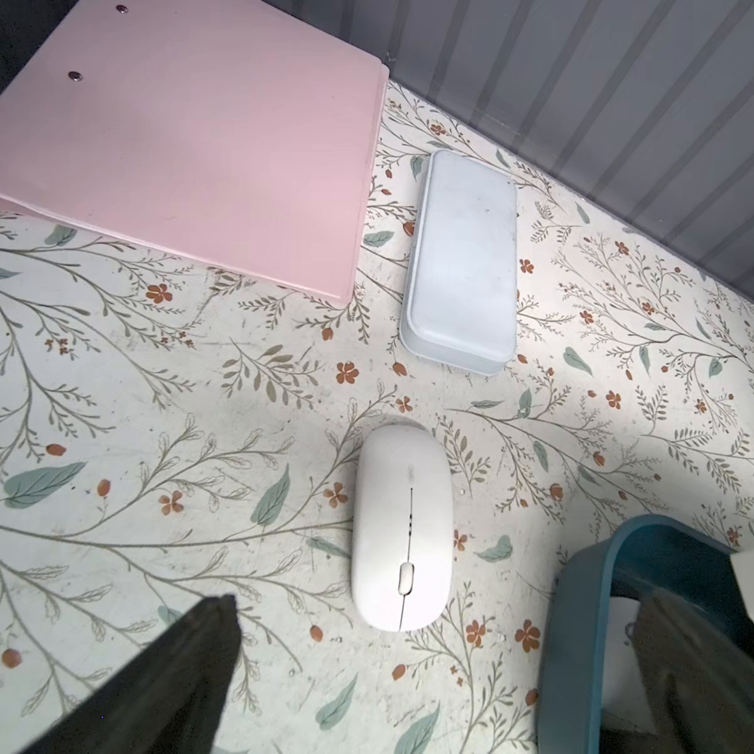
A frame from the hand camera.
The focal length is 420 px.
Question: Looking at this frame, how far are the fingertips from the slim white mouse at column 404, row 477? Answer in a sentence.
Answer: I'd put it at 15.3 cm.

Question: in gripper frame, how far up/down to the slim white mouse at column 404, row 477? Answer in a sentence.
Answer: Shift 7.3 cm down.

